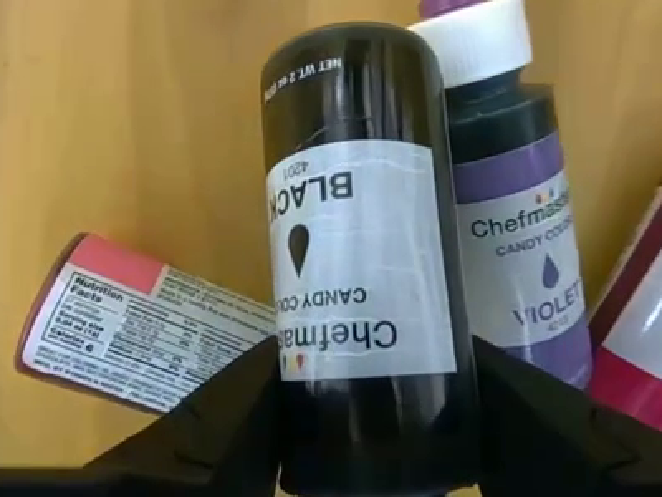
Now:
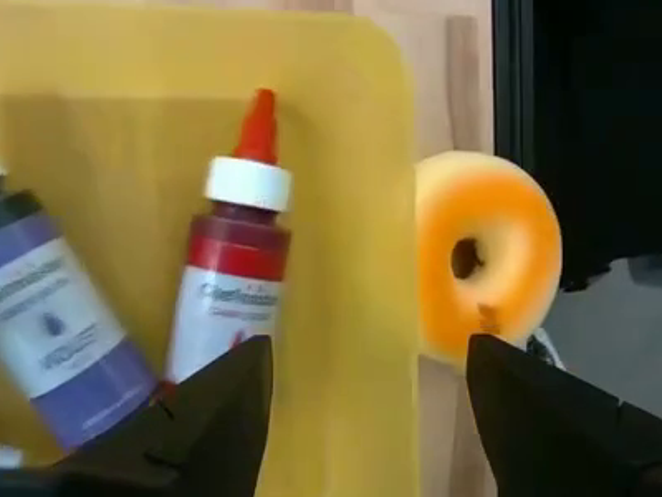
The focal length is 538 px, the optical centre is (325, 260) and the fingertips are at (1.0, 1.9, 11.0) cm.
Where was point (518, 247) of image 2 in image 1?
out of view
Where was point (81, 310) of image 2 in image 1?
[573, 262]
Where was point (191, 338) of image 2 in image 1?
out of view
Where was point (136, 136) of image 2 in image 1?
[626, 40]
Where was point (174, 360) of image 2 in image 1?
[626, 343]
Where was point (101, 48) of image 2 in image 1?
out of view
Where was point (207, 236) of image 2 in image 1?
out of view
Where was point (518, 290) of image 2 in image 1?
out of view
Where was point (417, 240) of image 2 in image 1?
out of view
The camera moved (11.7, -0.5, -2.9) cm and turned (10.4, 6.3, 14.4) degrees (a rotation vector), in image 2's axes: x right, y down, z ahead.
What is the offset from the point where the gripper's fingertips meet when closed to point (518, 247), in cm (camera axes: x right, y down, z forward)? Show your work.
Match in image 1: out of view, so can't triangulate
Depth by eye ≈ 20.6 cm
Right of the camera = (x − centre x) × depth ÷ focal length = (518 − 325) × 20.6 ÷ 538 = 7.4 cm
Down from the camera = (y − centre y) × depth ÷ focal length = (247 − 260) × 20.6 ÷ 538 = -0.5 cm
From the fingertips = (right, down, depth) − fingertips = (7.4, -0.5, 20.6) − (1.0, 1.9, 11.0) = (6.4, -2.4, 9.6) cm
Between the fingers? no
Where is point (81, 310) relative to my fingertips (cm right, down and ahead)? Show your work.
Match in image 1: (573, 262)
Lens distortion: small
Corrected for the turn = (573, 262) rotated by (-10.4, -6.3, -14.4) degrees = (511, 305)
Disparity in x = 511 − 81 = 430 px
Pixels from centre = 511 − 325 = 186 px
Depth = (focal length × move right − pixels from centre × move ahead) ÷ disparity = (538 × 11.7 − 186 × (-2.9)) ÷ 430 = (6294.6 − (-539.4)) ÷ 430 = 6834 ÷ 430 = 15.9 cm
Right of the camera = (x − centre x) × depth ÷ focal length = (81 − 325) × 15.9 ÷ 538 = -7.2 cm
Down from the camera = (y − centre y) × depth ÷ focal length = (310 − 260) × 15.9 ÷ 538 = 1.5 cm
From the fingertips = (right, down, depth) − fingertips = (-7.2, 1.5, 15.9) − (1.0, 1.9, 11.0) = (-8.2, -0.4, 4.9) cm
Between the fingers? no
